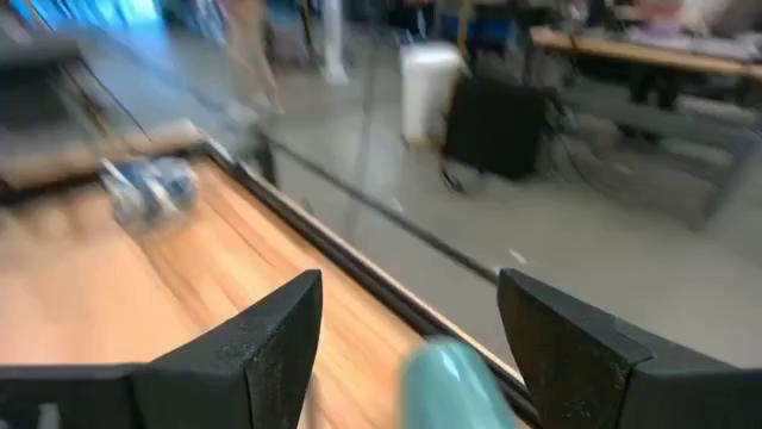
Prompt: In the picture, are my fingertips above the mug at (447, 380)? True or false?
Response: True.

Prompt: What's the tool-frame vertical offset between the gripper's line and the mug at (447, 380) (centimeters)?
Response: 16.7 cm down.

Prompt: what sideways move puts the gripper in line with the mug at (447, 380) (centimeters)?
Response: 4.3 cm to the right.

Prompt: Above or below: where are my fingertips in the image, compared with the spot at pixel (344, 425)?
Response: Above.

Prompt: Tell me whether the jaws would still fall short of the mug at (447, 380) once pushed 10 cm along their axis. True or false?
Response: True.

